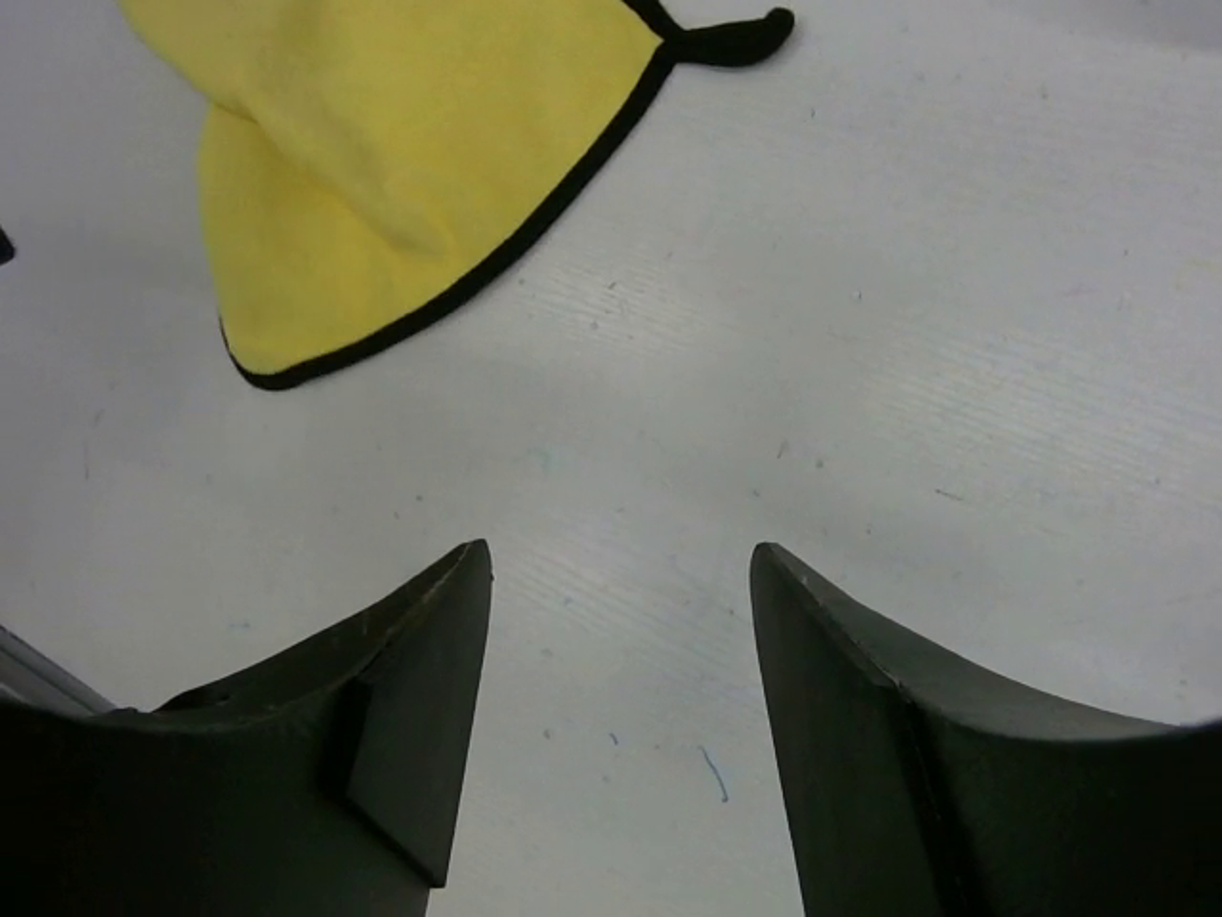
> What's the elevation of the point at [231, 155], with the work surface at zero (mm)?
17 millimetres
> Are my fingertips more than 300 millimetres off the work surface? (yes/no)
no
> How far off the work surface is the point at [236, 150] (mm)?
18 millimetres
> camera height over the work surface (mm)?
302 millimetres
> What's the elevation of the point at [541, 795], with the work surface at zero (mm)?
0 millimetres
